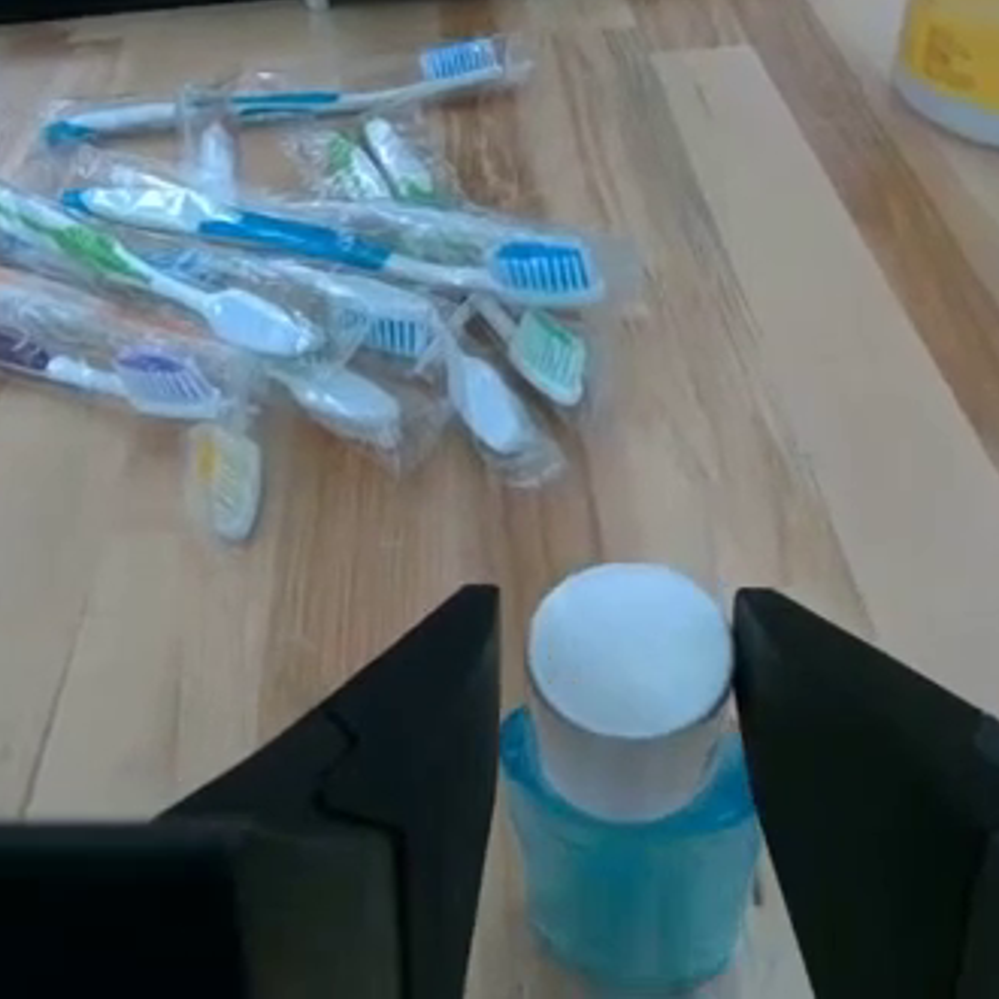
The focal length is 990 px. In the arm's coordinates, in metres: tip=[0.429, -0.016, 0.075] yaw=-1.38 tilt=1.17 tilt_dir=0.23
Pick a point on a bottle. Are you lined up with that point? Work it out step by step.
Bottle: at (625, 703)
Where the gripper would land if lowered straight down: (618, 627)
Offset right in the image ≈ 0.000 m
Offset up in the image ≈ -0.009 m
Image right, in the arm's axes = (cos(yaw), sin(yaw)) = (cos(-1.38), sin(-1.38)) = (0.190, -0.982)
Image up, in the arm's axes = (-sin(yaw), cos(yaw)) = (0.982, 0.190)
Move = offset right * image right + offset up * image up = 0.000 * (0.190, -0.982) + (-0.009) * (0.982, 0.190) = (-0.009, -0.002) m
Target = tip + move = (0.429, -0.016) + (-0.009, -0.002) = (0.420, -0.018) m
Length of the move = sqrt((-0.009)^2 + (-0.002)^2) = 0.009 m
Lined up (within 0.02 m)? 0.009 < 0.02, so yes
